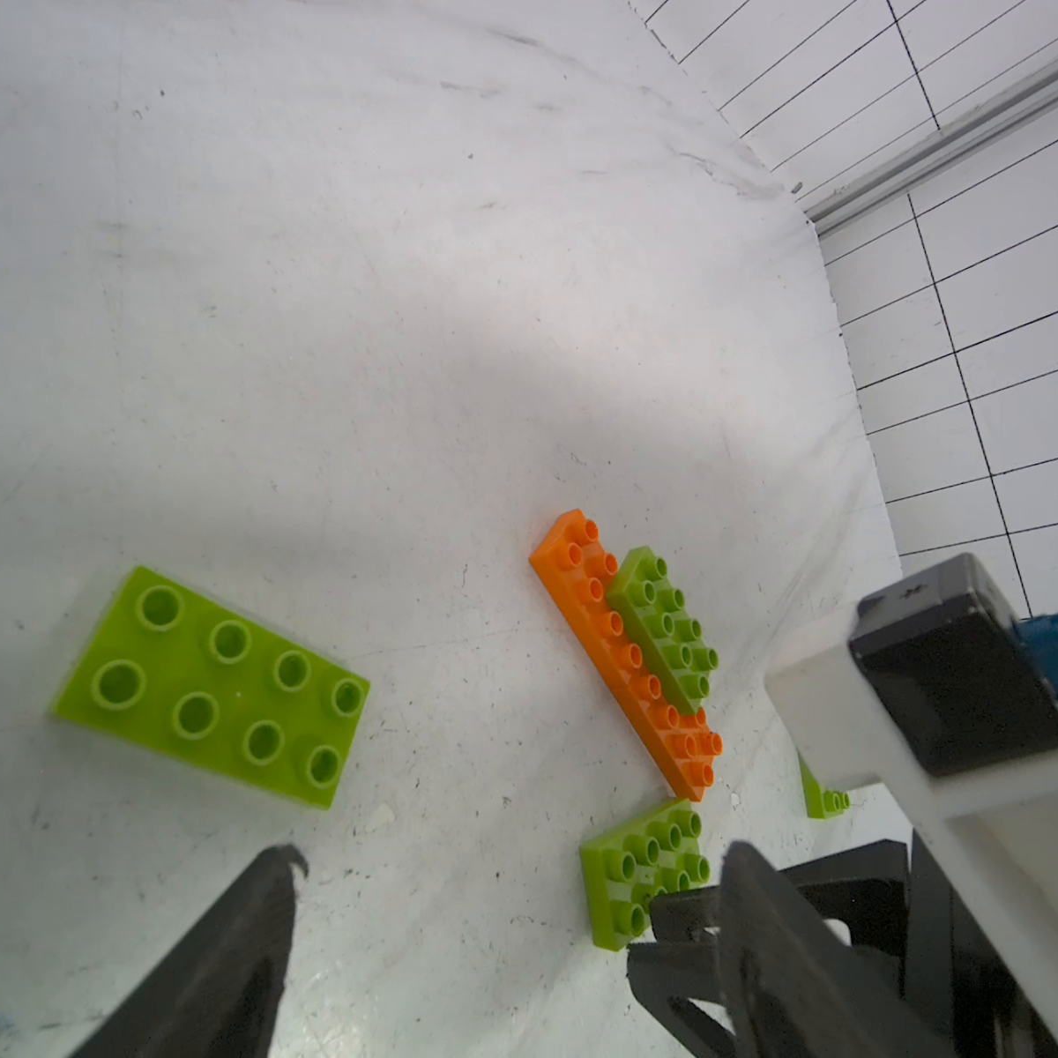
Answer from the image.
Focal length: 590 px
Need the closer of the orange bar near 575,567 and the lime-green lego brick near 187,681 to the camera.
That would be the lime-green lego brick.

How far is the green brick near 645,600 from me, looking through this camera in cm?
The depth is 23.8 centimetres.

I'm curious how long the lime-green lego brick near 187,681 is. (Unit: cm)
Somewhere around 6.3 centimetres.

